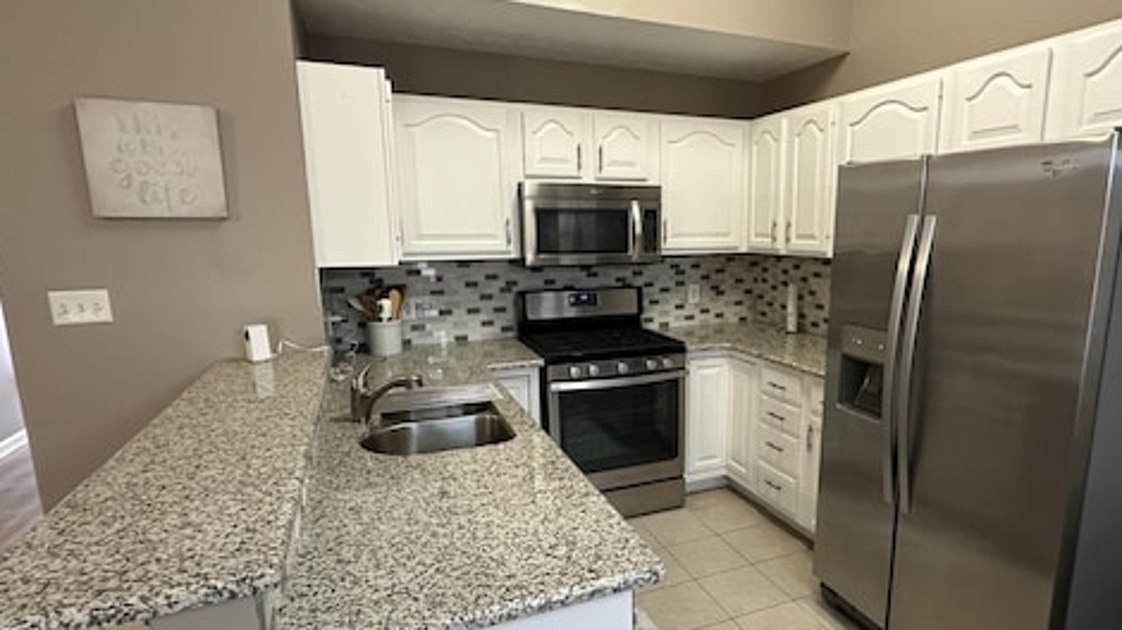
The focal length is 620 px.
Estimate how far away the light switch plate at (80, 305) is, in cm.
208.2
